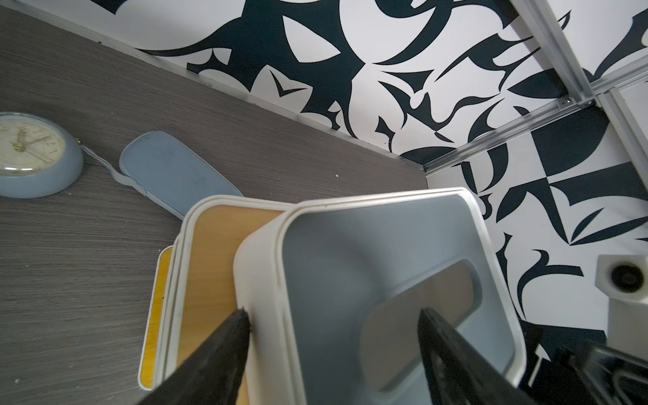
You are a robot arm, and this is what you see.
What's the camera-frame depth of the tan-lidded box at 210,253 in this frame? 12.0 centimetres from the camera.
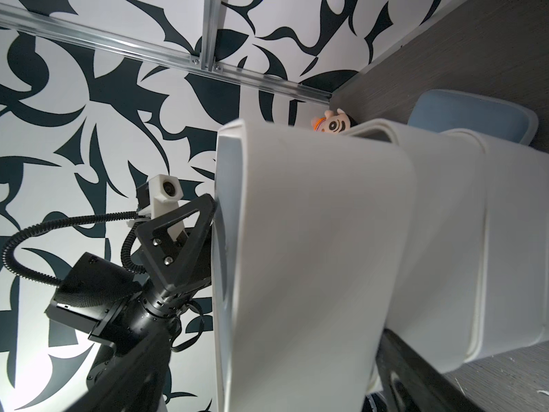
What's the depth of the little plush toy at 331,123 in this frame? 59.6 centimetres from the camera.
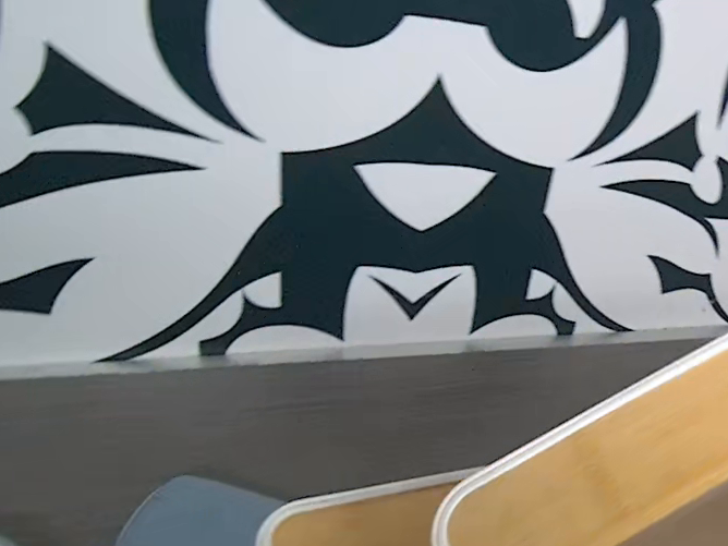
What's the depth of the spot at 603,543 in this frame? 22.4 centimetres from the camera.
